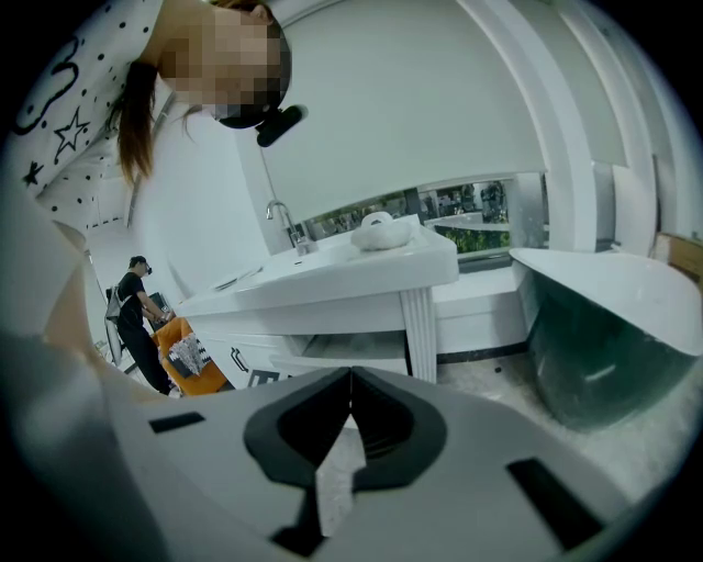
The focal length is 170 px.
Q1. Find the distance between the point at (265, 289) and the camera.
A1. 27.7 cm, roughly.

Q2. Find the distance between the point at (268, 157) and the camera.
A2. 80.1 cm, roughly.

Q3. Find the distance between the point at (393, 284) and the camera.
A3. 21.0 cm, roughly.

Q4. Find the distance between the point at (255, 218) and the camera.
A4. 79.9 cm, roughly.

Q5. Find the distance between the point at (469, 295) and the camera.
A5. 68.1 cm, roughly.

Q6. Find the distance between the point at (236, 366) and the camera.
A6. 56.7 cm, roughly.

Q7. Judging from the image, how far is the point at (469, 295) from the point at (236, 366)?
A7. Straight line: 107.6 cm.

